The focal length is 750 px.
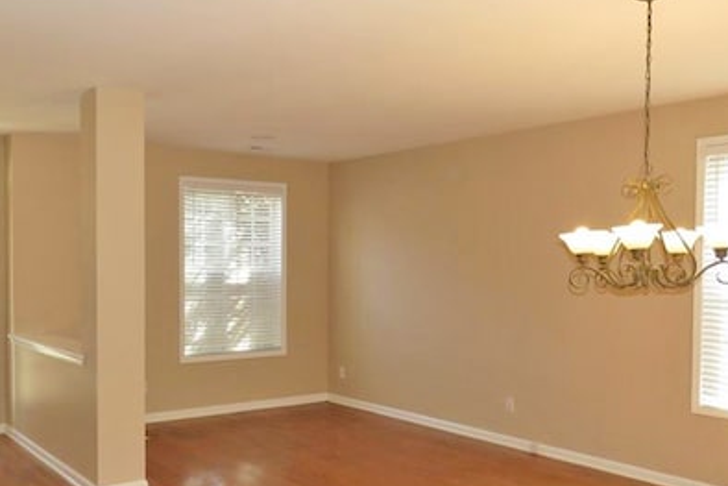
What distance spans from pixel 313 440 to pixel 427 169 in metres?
2.79

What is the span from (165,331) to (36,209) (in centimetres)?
168

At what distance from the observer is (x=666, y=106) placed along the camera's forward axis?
214 inches

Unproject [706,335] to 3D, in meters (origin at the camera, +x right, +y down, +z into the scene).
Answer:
(2.30, 0.63, 5.19)

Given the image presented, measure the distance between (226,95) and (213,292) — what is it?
3.06 meters

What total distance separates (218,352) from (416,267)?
2.21 metres

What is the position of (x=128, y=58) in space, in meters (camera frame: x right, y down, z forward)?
(-1.30, -1.02, 4.09)

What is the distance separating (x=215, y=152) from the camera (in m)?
7.57

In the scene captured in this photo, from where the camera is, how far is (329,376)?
842 cm

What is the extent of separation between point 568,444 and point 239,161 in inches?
165

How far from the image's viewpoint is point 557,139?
6.14 metres

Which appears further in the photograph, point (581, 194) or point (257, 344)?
point (257, 344)

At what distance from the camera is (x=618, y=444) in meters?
5.64

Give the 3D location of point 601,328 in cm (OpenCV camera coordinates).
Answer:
(179, 65, 580)

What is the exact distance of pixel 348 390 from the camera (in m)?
8.16

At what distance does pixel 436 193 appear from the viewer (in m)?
7.21

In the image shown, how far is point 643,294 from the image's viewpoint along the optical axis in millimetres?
5551

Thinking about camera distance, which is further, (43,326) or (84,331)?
(43,326)

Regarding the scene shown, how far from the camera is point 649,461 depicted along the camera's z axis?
5.45 m

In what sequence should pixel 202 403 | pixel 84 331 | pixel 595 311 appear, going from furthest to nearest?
pixel 202 403, pixel 595 311, pixel 84 331

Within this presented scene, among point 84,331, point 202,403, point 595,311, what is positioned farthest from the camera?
point 202,403

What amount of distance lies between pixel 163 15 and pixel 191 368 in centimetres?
467

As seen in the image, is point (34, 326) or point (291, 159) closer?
point (34, 326)
